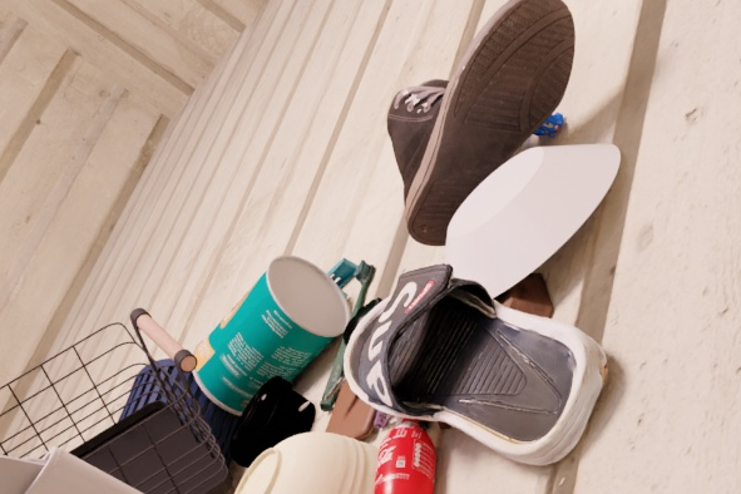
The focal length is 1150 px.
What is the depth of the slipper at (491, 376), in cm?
77.6
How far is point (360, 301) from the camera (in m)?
1.11
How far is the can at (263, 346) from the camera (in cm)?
117.3
